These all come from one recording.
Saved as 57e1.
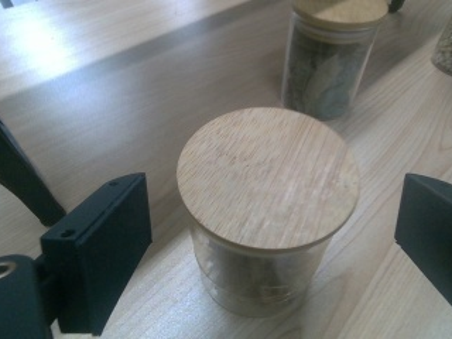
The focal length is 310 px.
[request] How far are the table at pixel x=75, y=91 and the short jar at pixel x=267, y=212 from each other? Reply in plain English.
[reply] 25.8 cm
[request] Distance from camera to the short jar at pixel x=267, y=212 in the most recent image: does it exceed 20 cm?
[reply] Nope.
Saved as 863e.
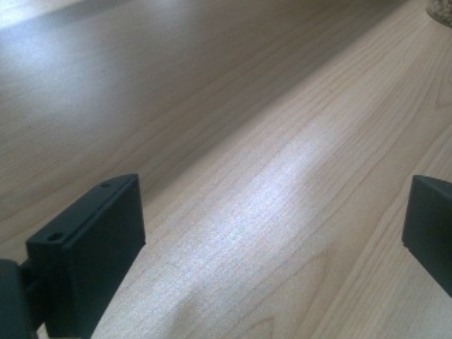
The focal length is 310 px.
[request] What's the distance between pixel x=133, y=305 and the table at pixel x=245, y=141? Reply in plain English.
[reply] 10.4 cm or so.
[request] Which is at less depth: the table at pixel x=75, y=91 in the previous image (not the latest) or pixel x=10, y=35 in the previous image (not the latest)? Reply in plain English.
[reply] The nearer one is the table at pixel x=75, y=91 in the previous image (not the latest).
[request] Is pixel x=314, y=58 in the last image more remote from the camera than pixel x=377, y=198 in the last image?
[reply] Yep.
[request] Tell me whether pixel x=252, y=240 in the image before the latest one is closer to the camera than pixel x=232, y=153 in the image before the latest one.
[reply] Yep.
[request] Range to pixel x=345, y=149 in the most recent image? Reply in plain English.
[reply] The camera is 18.0 cm from pixel x=345, y=149 in the most recent image.
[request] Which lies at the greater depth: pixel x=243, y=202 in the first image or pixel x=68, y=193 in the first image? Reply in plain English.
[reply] Pixel x=68, y=193 in the first image.
